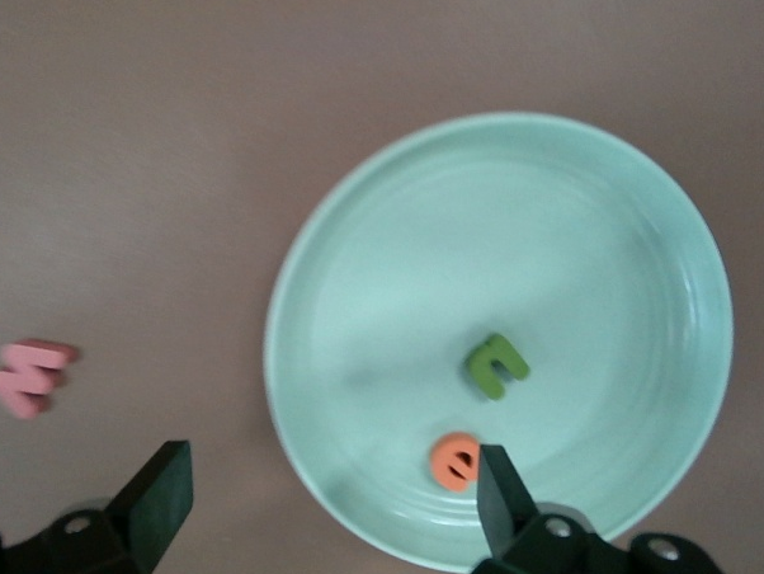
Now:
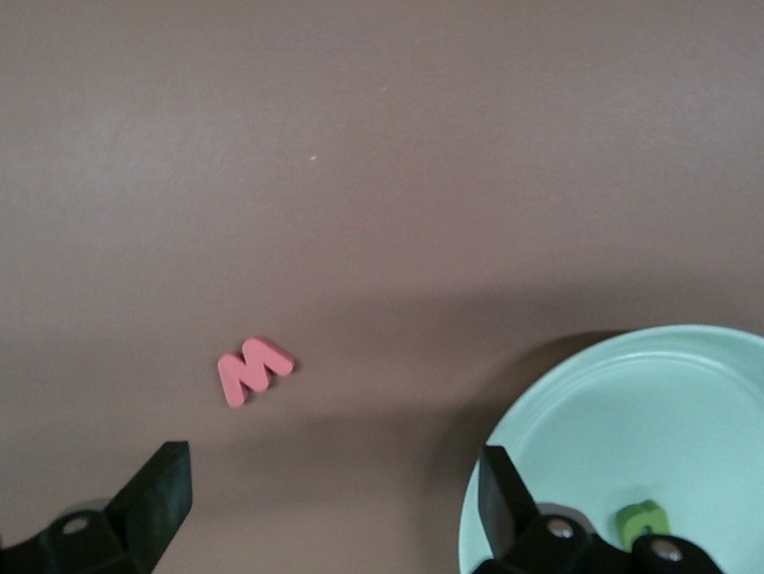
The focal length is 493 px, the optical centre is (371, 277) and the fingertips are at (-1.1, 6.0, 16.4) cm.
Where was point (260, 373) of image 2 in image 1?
[37, 376]
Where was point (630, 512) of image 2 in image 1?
[473, 353]
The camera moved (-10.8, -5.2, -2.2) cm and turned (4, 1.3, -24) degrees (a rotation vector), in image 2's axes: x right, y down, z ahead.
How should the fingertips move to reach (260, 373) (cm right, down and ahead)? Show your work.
In image 1: (37, 376)
Lens distortion: small
Without the rotation = (37, 376) rotated by (-4, -1.3, 24) degrees = (0, 262)
Parallax in x = 0 − 260 = -260 px
Pixels from centre = 0 − 371 = -371 px
Depth = (focal length × move right − pixels from centre × move ahead) ÷ parallax = (493 × (-10.8) − (-371) × (-2.2)) ÷ (-260) = (-5324.4 − 816.2) ÷ (-260) = -6140.6 ÷ (-260) = 23.6 cm
Right of the camera = (x − centre x) × depth ÷ focal length = (260 − 371) × 23.6 ÷ 493 = -5.3 cm
Down from the camera = (y − centre y) × depth ÷ focal length = (373 − 277) × 23.6 ÷ 493 = 4.6 cm
From the fingertips = (right, down, depth) − fingertips = (-5.3, 4.6, 23.6) − (-1.1, 6.0, 16.4) = (-4.2, -1.4, 7.2) cm
Between the fingers? no
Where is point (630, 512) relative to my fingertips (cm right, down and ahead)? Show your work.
In image 1: (473, 353)
Lens distortion: small
Without the rotation = (473, 353) rotated by (-4, -1.3, 24) degrees = (416, 421)
Parallax in x = 416 − 630 = -214 px
Pixels from centre = 416 − 371 = 45 px
Depth = (focal length × move right − pixels from centre × move ahead) ÷ parallax = (493 × (-10.8) − 45 × (-2.2)) ÷ (-214) = (-5324.4 − (-99)) ÷ (-214) = -5225.4 ÷ (-214) = 24.4 cm
Right of the camera ≈ 13.0 cm
Down from the camera ≈ 11.8 cm
From the fingertips = (right, down, depth) − fingertips = (13.0, 11.8, 24.4) − (-1.1, 6.0, 16.4) = (14.1, 5.8, 8.0) cm
Between the fingers? no
